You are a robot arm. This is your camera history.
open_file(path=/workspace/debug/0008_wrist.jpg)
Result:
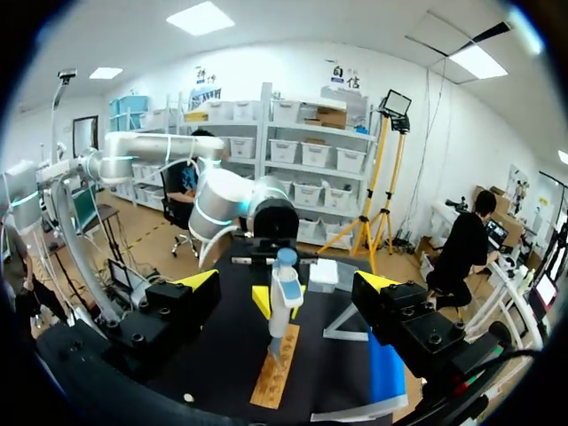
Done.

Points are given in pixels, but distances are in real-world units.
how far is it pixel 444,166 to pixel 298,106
2.20 meters
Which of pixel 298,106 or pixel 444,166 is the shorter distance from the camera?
Pixel 298,106
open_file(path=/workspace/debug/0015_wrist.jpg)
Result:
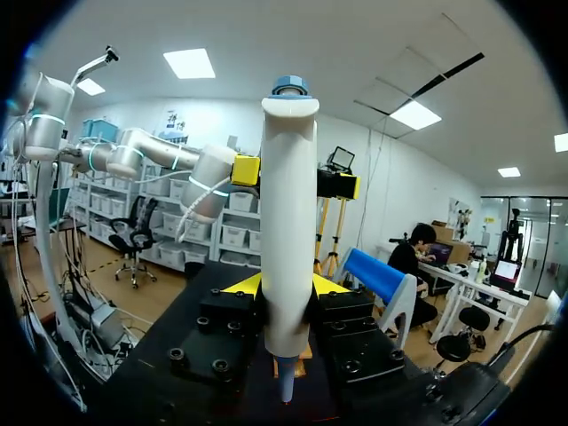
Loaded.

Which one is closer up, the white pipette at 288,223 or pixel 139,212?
The white pipette at 288,223
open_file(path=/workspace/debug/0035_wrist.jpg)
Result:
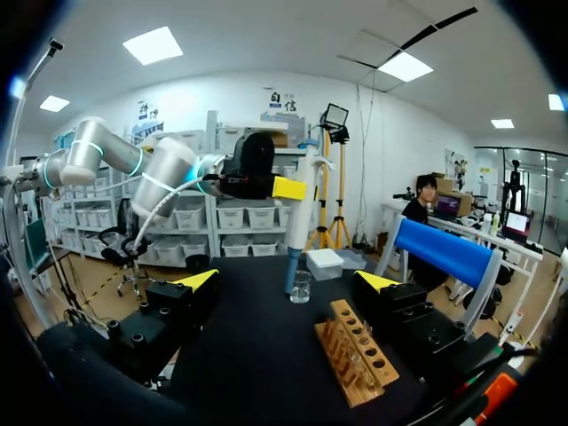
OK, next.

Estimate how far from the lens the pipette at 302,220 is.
0.23 meters
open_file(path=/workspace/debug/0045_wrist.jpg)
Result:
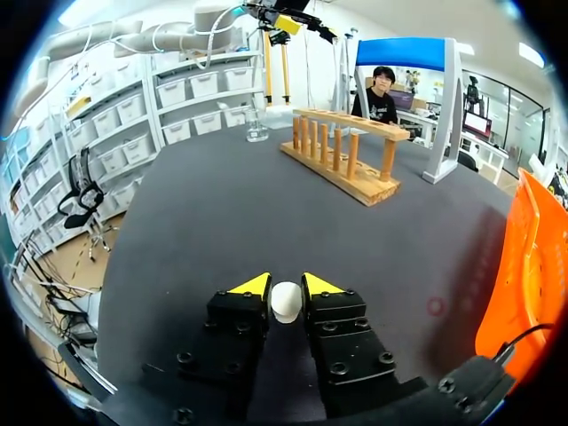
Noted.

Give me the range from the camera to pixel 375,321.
0.10 meters
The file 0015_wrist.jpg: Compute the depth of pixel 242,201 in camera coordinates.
2.06 meters
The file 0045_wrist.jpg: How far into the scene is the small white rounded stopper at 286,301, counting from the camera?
0.09 meters
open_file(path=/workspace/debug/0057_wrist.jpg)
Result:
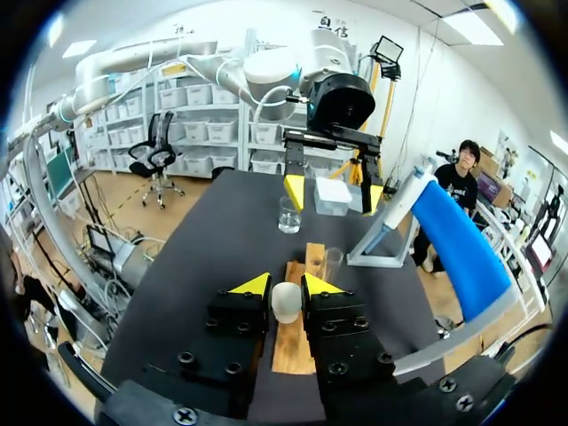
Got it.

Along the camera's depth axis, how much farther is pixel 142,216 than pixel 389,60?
0.40 meters
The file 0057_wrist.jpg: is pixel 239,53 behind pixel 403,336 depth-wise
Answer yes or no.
Yes
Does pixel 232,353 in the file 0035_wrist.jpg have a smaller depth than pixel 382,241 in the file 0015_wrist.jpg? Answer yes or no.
Yes
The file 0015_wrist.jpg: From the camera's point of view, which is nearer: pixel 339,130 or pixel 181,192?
Pixel 181,192
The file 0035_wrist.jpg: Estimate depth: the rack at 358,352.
0.23 meters
